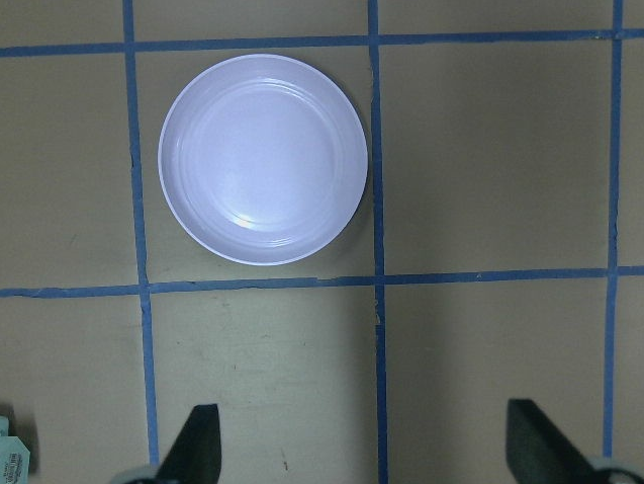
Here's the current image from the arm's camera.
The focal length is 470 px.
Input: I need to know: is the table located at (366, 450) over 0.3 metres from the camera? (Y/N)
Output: Y
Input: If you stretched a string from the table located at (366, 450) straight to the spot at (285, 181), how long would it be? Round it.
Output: About 0.30 metres, straight-line.
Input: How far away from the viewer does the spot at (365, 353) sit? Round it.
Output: Estimated at 0.49 metres.
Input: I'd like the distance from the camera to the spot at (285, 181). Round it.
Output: It's roughly 0.47 metres from the lens.
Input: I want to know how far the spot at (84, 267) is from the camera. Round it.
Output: Close to 0.48 metres.
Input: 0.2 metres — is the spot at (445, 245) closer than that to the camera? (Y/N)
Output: N
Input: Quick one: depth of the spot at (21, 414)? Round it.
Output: Roughly 0.49 metres.
